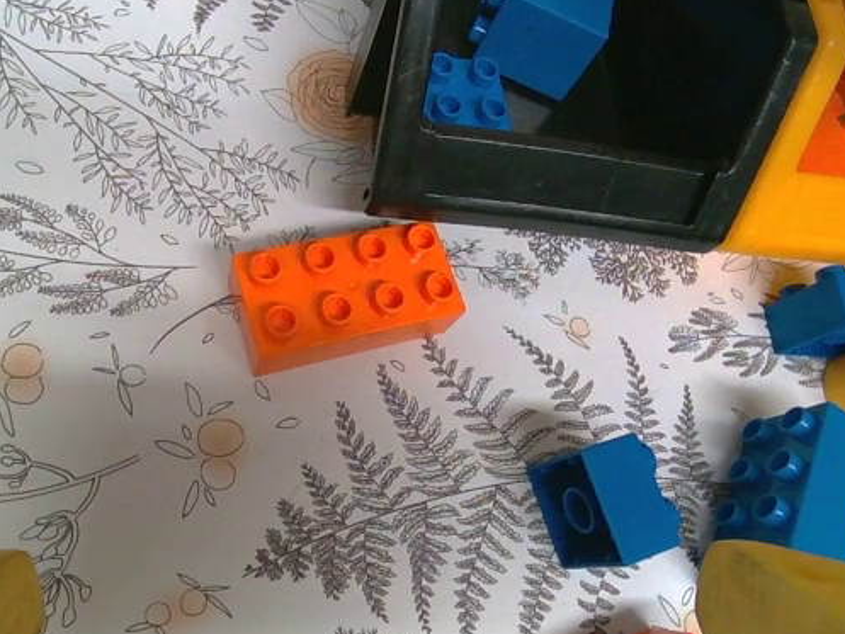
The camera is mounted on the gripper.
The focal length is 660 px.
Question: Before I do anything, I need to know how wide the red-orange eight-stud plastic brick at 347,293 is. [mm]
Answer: About 34 mm.

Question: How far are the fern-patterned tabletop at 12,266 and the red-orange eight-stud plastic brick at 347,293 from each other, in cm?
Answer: About 9.6 cm.

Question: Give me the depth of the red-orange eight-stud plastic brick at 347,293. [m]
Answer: About 0.189 m.

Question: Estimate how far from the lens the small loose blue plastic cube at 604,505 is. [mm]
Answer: About 172 mm.

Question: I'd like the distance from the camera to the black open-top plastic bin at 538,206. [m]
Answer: About 0.199 m.

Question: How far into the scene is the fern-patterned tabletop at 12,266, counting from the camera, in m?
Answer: About 0.189 m.

